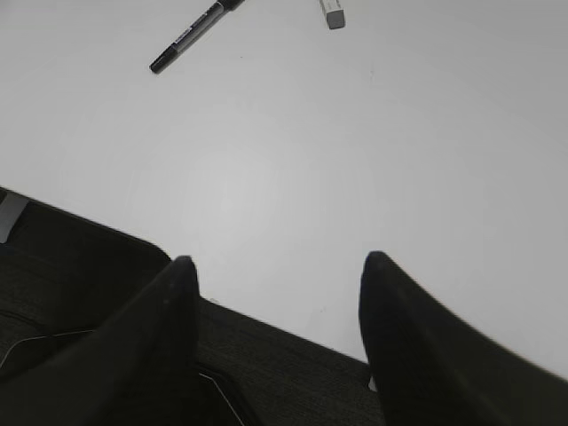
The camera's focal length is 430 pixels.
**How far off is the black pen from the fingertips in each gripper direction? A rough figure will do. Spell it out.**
eighty-one millimetres to the left, thirty-six millimetres up, three hundred seventeen millimetres forward

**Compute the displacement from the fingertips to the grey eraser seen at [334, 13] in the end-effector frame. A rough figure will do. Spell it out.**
fifty-five millimetres to the right, sixty millimetres up, three hundred thirty-two millimetres forward

